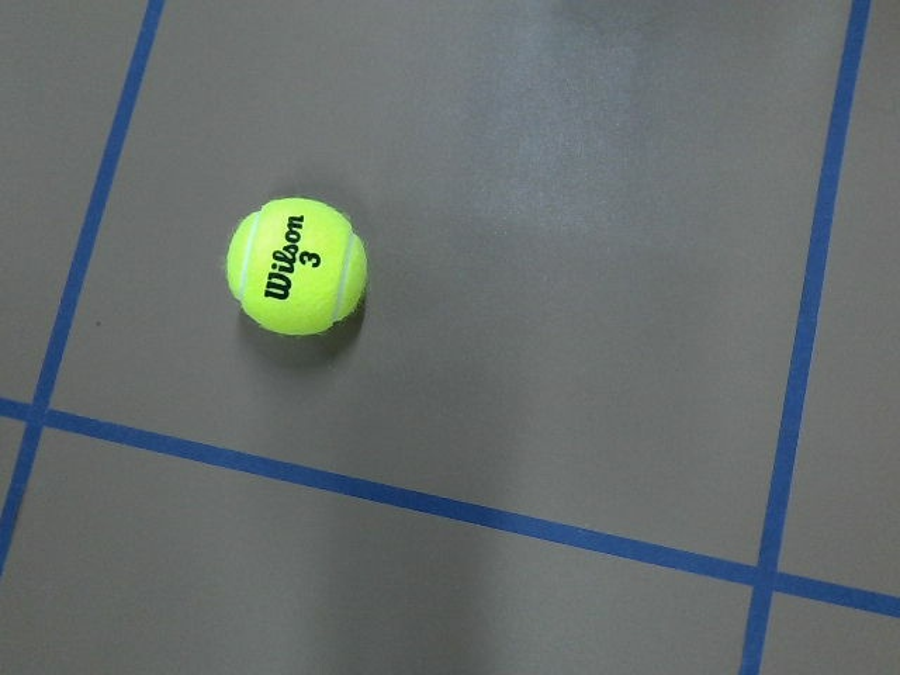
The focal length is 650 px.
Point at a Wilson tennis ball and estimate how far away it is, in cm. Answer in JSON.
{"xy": [296, 263], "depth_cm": 30.1}
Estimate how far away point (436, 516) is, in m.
0.346
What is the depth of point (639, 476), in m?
0.342
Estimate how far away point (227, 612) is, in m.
0.347
